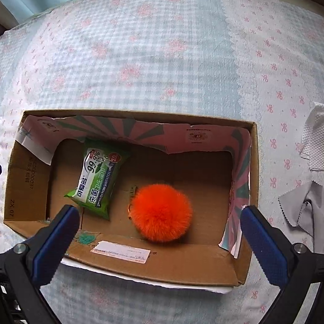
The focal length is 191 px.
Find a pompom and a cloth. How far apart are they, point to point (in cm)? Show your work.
Pompom: at (161, 213), depth ≈ 20.8 cm
Cloth: at (310, 205), depth ≈ 21.9 cm
Offset across the image ≈ 23.4 cm
Depth offset = 21.9 - 20.8 = 1.1 cm
Straight-line distance = √(offset across the image² + depth offset²) = √(23.4² + 1.1²) = 23.4 cm
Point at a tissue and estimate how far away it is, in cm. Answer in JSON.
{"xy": [319, 137], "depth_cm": 22.9}
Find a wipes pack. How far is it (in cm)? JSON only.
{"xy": [96, 180], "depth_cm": 25.1}
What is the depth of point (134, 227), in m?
0.27
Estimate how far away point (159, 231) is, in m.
0.21
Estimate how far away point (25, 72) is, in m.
0.41
